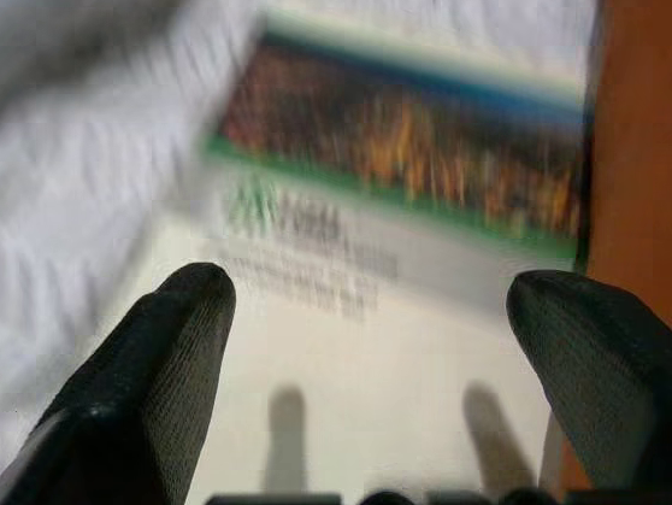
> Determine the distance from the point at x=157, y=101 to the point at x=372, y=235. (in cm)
Around 14.8 cm, point to point.
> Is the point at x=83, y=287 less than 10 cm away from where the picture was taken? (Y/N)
N
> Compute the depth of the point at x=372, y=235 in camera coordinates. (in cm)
Roughly 23.1 cm.
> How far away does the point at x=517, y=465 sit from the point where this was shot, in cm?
Around 18.9 cm.
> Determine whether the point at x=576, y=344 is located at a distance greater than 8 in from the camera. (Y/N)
N
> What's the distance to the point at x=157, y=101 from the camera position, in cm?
I'd estimate 27.6 cm.
